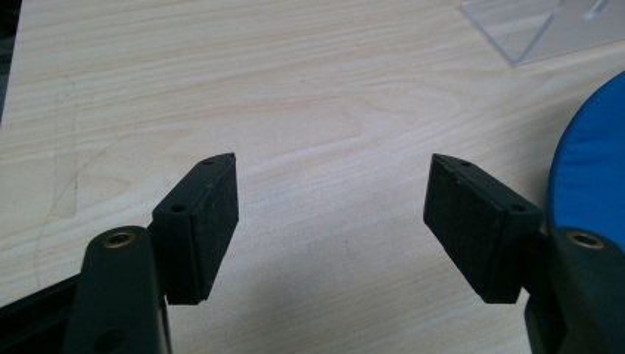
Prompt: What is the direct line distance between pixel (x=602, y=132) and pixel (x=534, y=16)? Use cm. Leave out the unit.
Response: 12.5

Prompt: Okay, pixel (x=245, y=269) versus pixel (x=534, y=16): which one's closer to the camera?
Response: pixel (x=245, y=269)

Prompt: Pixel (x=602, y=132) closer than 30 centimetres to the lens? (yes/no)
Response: Yes.

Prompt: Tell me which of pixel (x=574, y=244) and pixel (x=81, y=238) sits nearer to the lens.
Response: pixel (x=574, y=244)

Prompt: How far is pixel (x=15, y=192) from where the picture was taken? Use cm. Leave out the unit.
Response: 14.3

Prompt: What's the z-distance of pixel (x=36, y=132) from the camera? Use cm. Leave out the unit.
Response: 16.0

